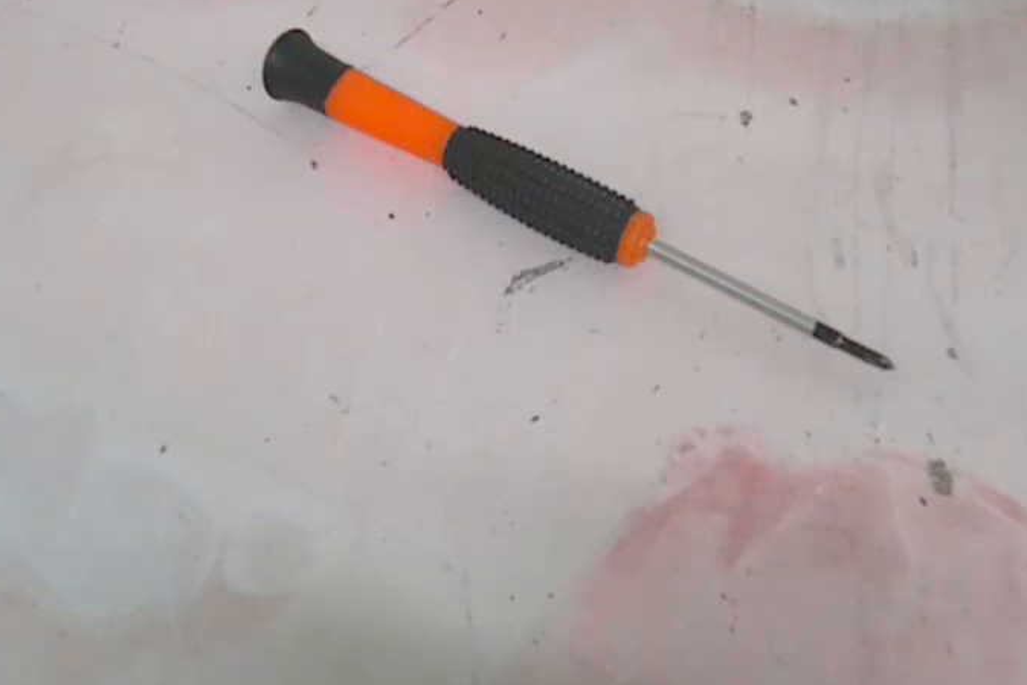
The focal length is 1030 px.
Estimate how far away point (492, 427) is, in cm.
18.5
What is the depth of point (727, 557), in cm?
16.9
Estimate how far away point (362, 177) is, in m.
0.22
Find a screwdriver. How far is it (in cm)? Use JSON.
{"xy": [524, 182], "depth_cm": 20.7}
